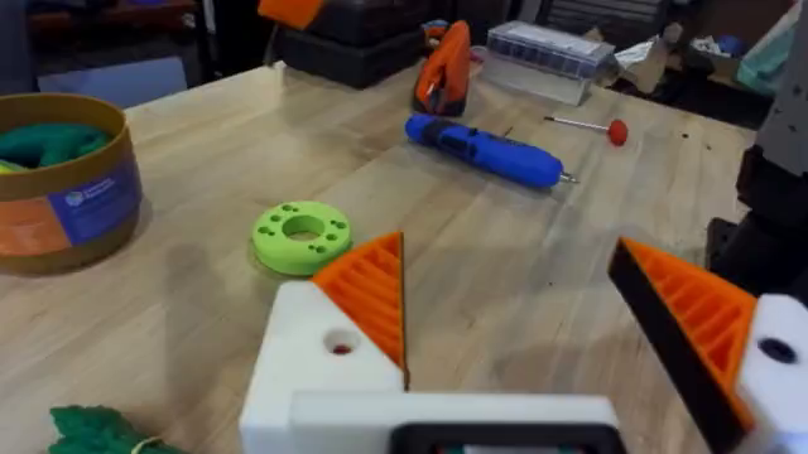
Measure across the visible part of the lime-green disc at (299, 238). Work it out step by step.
True span ~ 8.4 cm
Edges: (253, 242), (350, 234)
Apparent span = sqrt((350 - 253)**2 + (242 - 234)**2) = 97 px
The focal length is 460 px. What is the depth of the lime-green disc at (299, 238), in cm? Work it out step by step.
Depth = focal length * true span / apparent span = 460 * 8.4 / 97 = 39.8 cm
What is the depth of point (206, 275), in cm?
38.5
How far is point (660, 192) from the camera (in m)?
0.59
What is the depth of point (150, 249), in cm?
40.2
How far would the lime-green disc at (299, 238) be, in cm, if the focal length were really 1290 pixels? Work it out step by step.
Depth = focal length * true span / apparent span = 1290 * 8.4 / 97 = 111.7 cm
